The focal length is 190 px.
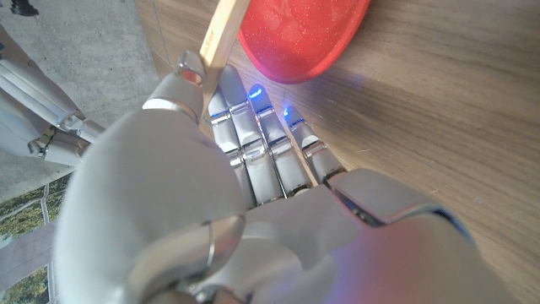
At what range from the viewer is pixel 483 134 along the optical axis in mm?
135

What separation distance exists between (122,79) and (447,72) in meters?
0.971

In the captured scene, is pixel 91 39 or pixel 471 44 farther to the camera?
pixel 91 39

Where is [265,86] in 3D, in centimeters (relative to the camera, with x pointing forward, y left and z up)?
(29.9, 0.1, 10.1)

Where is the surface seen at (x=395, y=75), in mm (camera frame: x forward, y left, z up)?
(162, -111, 64)

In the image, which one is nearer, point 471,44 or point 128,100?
point 471,44

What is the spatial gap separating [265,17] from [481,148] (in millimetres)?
222

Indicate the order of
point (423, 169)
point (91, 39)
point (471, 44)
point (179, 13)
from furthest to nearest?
point (91, 39)
point (179, 13)
point (423, 169)
point (471, 44)

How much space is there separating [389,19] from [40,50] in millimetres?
938

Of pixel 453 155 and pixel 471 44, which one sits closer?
pixel 471 44

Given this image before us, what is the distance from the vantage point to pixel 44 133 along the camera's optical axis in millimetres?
212

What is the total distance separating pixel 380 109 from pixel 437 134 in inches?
1.88

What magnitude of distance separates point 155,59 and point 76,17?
231 millimetres

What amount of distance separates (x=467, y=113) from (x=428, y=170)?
0.052m

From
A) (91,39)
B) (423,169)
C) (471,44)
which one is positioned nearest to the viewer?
(471,44)

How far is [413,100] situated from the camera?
0.158 meters

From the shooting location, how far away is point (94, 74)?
2.298 feet

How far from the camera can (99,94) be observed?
736 millimetres

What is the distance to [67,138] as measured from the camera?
0.229 metres

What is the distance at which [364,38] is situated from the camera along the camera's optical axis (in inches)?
6.64

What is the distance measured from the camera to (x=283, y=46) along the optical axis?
206 millimetres

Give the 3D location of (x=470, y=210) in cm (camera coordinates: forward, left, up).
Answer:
(15.8, -17.1, -4.2)

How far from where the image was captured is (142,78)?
802 millimetres
